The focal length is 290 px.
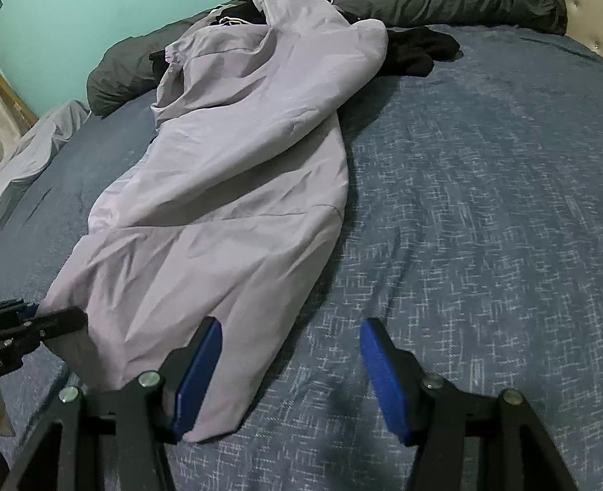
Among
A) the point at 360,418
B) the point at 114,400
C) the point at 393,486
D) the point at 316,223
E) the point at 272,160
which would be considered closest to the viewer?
the point at 114,400

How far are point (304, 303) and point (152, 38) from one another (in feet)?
3.62

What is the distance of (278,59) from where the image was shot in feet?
1.41

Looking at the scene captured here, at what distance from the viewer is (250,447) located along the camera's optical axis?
0.17 metres

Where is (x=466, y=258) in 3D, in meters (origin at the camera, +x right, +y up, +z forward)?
(0.137, -0.010, 0.213)

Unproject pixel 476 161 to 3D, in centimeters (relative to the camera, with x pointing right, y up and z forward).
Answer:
(19.1, 9.1, 26.7)

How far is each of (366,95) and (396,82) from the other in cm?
6.6

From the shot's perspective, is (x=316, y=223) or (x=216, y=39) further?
(x=216, y=39)

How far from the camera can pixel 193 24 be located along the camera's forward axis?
0.73m

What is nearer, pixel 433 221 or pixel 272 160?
pixel 433 221

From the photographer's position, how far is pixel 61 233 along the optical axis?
44.2 centimetres

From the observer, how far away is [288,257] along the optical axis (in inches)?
8.81

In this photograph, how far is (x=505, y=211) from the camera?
0.731ft

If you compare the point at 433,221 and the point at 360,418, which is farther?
the point at 433,221

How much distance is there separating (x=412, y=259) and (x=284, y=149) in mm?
167

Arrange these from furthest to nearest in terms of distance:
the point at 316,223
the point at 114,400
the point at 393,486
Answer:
the point at 316,223 → the point at 393,486 → the point at 114,400

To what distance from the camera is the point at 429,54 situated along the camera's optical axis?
1.442 feet

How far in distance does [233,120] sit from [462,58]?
18.23 inches

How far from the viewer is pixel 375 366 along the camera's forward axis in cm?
9.9

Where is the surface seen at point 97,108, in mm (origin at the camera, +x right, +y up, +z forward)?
(-794, 545, 847)

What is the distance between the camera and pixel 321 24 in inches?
16.71

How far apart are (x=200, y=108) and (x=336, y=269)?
1.319 feet

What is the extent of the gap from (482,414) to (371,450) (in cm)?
12.6
